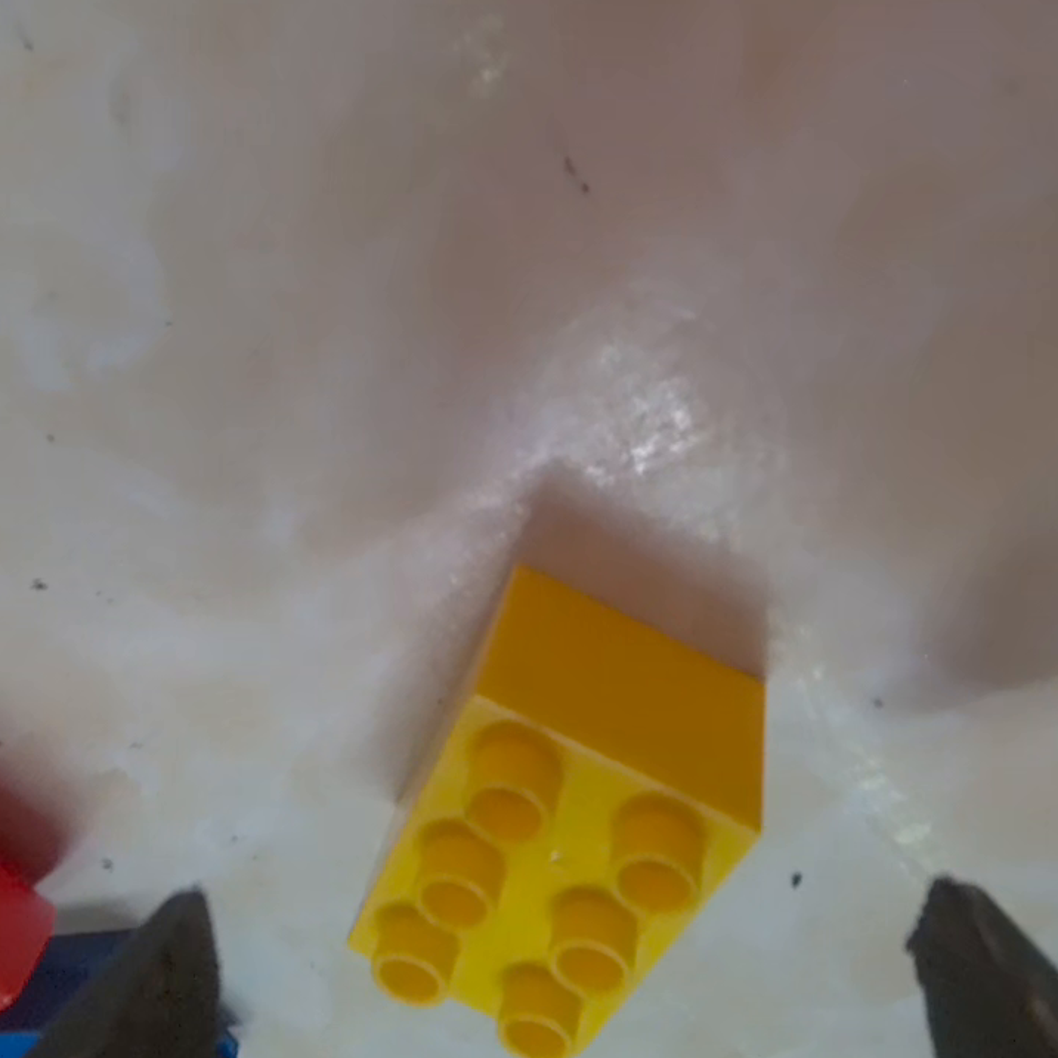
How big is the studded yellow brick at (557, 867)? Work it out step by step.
Actual size ≈ 5.0 cm
Opposite edges: (488, 1017), (666, 637)
Size in the image = √((666 − 488)² + (1017 − 637)²) = 420 px
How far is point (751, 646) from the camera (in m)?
0.113
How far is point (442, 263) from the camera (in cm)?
9.8
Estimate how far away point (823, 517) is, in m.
0.103
